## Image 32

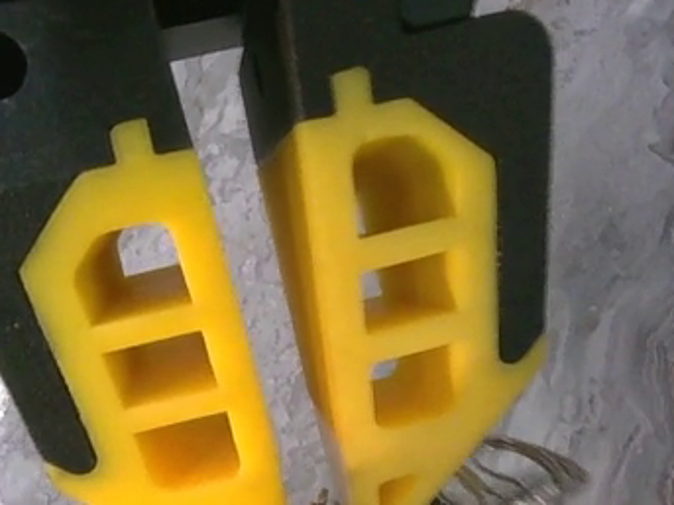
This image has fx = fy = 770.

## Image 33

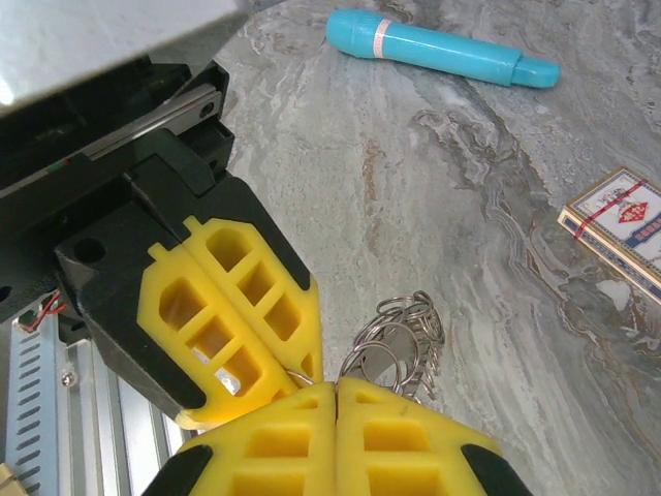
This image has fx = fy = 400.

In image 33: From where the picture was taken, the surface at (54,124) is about 9.9 centimeters away.
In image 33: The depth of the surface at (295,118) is 41.5 centimeters.
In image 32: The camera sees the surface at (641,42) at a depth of 33.2 centimeters.
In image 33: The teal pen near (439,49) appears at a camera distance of 38.2 centimeters.
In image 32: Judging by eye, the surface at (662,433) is 27.6 centimeters from the camera.
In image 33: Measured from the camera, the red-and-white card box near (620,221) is 27.0 centimeters away.
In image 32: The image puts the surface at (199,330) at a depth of 8.9 centimeters.
